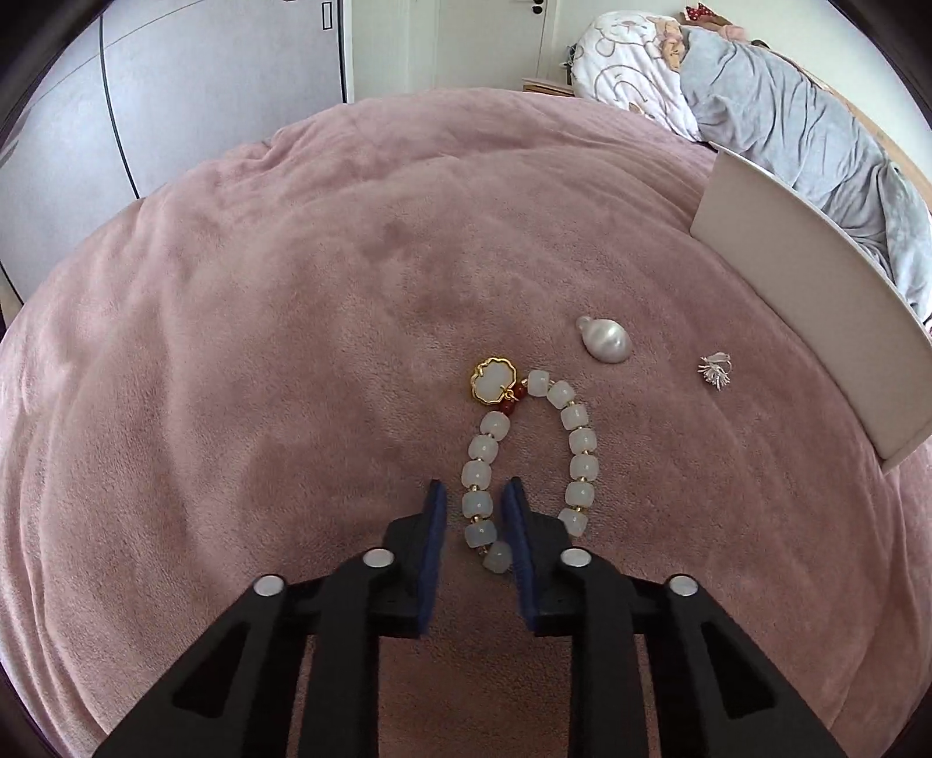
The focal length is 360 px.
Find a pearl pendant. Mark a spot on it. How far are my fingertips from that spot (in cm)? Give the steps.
Where the fingertips would meet: at (468, 496), depth ~ 13.1 cm
Pearl pendant: at (602, 340), depth ~ 14.8 cm
Forward = object depth - fingertip depth = 14.8 - 13.1 = 1.7 cm
Right of the fingertips ~ 5.8 cm
Down from the fingertips ~ -6.2 cm
Total distance = sqrt(forward**2 + right**2 + down**2) = sqrt(1.7**2 + 5.8**2 + (-6.2)**2) = 8.7 cm
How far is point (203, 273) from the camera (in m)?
0.15
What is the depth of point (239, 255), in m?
0.16
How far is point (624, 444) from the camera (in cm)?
13.1
